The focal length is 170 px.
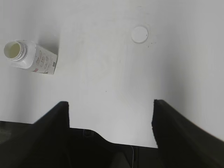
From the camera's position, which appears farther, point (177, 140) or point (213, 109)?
point (213, 109)

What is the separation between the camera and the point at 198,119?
373mm

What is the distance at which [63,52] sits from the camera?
0.440 m

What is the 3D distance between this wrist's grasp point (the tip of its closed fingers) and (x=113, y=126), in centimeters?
29.4

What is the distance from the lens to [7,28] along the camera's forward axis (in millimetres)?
472

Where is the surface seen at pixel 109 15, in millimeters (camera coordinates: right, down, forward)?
(-8, -154, 428)

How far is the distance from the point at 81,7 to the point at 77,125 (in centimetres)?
29.7

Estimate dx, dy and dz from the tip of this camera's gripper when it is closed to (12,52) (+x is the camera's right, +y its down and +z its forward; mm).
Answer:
(-188, -73, 205)

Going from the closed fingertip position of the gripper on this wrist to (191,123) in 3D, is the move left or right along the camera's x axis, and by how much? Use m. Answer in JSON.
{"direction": "right", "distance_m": 0.041}

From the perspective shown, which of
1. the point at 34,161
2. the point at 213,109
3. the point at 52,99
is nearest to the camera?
the point at 34,161

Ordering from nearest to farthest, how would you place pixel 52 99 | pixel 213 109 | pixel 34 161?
pixel 34 161 < pixel 213 109 < pixel 52 99

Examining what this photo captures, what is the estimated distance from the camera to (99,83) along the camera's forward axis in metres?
0.417

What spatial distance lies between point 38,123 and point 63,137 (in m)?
0.026

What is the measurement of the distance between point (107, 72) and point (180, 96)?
6.92 inches

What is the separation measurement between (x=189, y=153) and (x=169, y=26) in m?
0.378

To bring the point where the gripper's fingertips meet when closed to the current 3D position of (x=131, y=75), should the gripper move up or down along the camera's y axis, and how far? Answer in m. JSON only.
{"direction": "up", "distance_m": 0.032}

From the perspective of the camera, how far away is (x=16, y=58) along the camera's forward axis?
1.070 feet

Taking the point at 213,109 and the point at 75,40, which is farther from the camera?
the point at 75,40

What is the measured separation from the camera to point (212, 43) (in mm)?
382

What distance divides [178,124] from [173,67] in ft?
1.071

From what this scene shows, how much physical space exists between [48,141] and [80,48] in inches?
14.40

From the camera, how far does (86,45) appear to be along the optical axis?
431 mm

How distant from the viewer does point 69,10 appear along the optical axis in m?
0.447

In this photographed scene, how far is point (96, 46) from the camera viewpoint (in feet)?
1.400

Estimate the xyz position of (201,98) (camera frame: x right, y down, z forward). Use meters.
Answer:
(0.193, 0.045, 0.376)

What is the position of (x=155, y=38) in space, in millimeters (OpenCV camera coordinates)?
(101, -92, 405)
